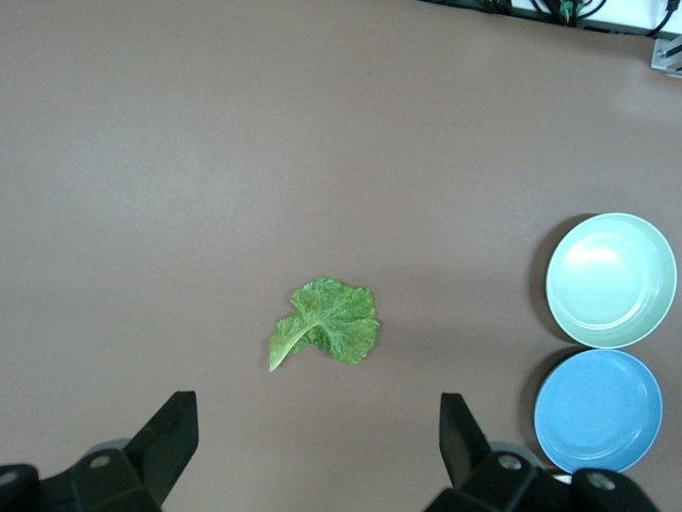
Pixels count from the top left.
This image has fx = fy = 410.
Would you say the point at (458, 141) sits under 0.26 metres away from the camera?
no
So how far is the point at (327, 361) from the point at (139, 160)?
0.384 metres
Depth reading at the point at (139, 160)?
0.561 metres
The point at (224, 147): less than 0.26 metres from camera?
no
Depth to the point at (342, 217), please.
0.587 metres
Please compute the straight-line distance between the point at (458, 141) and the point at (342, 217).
0.199 metres
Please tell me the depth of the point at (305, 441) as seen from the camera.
0.607 metres
